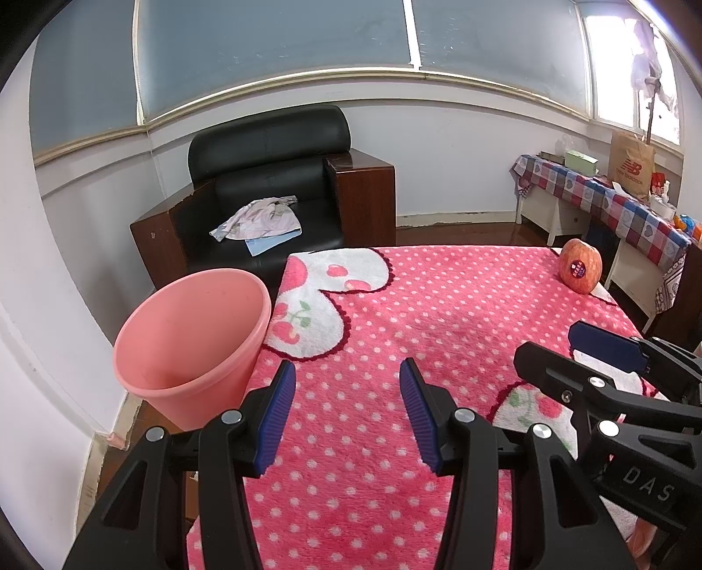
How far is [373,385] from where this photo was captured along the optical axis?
0.239 meters

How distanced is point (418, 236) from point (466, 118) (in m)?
0.836

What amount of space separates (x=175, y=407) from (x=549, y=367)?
0.308 metres

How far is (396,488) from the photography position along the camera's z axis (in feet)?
0.520

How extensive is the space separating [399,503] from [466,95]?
1.776m

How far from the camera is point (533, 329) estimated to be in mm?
269

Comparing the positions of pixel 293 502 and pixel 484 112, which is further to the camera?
pixel 484 112

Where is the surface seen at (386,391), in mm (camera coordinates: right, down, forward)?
(34, 85, 232)

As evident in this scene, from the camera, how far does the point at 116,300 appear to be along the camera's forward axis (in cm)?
91.4

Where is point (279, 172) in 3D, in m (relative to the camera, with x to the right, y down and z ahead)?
(-0.322, -0.578, 1.130)

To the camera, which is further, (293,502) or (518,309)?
(518,309)

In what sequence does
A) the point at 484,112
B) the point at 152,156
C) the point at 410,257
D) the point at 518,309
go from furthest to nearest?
the point at 484,112 → the point at 152,156 → the point at 410,257 → the point at 518,309

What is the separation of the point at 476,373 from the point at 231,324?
329mm

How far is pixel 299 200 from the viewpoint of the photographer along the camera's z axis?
1.180 m

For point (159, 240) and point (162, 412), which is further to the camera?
point (159, 240)

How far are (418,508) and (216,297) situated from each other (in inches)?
14.37

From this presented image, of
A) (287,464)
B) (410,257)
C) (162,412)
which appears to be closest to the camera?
(287,464)

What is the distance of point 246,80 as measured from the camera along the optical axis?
1.015m

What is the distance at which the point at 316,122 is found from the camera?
1.098m

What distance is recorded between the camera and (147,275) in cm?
117.9

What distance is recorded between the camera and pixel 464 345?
0.264 metres

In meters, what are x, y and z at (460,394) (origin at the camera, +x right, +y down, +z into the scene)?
(0.100, 0.088, 0.219)

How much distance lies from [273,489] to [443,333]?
8.87 inches
